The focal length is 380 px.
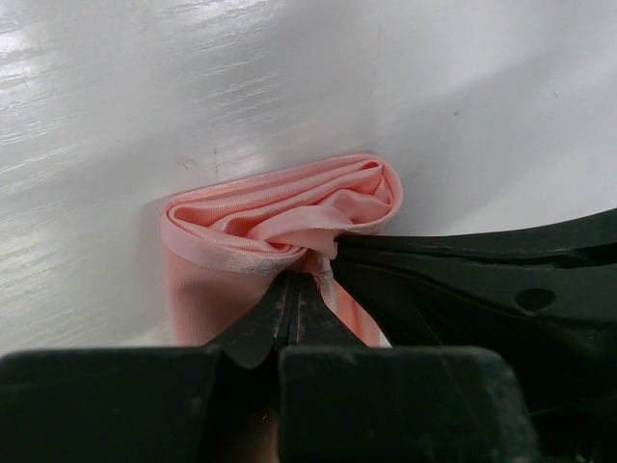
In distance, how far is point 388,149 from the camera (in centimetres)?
14.6

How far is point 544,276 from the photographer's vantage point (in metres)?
0.094

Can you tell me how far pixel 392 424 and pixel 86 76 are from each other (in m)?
0.105

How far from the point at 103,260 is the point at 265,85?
0.074m

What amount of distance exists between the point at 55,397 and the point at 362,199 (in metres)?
0.118

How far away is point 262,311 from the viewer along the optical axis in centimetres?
10.0

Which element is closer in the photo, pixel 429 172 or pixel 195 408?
pixel 195 408

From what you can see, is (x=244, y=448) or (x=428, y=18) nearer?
(x=244, y=448)

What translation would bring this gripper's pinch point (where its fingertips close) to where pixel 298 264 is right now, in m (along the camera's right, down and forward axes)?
(0.001, -0.006, -0.014)

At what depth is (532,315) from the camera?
87 millimetres

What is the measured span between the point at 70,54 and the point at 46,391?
9.0 cm

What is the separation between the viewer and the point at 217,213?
0.396 ft

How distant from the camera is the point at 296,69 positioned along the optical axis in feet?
0.382

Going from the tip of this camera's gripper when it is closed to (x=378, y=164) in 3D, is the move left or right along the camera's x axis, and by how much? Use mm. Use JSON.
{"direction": "right", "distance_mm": 31}

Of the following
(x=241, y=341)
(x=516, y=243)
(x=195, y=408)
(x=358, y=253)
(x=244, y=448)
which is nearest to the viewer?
(x=195, y=408)

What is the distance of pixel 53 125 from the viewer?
95 mm

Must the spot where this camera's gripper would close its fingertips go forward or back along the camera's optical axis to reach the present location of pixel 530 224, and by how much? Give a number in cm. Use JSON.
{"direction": "forward", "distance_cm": 7.0}

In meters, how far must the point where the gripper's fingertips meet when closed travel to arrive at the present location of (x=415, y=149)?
0.071

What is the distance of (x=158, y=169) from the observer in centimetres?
11.2

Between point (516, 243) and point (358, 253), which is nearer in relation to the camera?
point (516, 243)

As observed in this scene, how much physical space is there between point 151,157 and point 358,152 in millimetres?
72

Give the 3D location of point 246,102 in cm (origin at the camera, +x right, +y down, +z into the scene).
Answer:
(-2.0, -4.1, 11.4)

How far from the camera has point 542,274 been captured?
0.095 metres

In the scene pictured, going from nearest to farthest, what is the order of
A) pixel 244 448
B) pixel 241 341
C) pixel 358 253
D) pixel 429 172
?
pixel 244 448 → pixel 241 341 → pixel 358 253 → pixel 429 172

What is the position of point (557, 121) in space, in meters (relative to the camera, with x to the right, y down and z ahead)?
(0.123, -0.058, 0.186)

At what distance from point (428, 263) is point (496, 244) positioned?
20 mm

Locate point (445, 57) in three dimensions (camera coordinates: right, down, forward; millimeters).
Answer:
(50, -66, 139)
